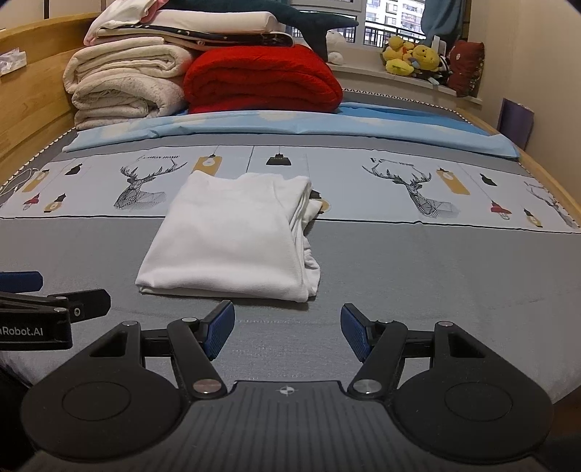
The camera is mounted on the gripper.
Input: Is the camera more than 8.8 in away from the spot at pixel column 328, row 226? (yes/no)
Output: yes
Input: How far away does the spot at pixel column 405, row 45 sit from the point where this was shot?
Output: 46.1 in
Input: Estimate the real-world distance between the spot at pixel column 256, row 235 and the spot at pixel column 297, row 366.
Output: 6.5 in
